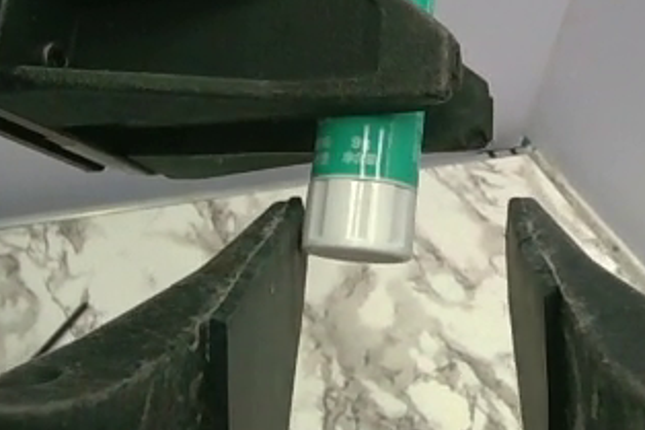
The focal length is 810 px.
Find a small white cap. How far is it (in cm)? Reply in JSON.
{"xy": [358, 219], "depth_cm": 13.6}
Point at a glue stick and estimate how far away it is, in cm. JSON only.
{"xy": [366, 157], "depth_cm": 13.9}
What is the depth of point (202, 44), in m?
0.146
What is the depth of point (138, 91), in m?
0.139
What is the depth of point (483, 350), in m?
0.668
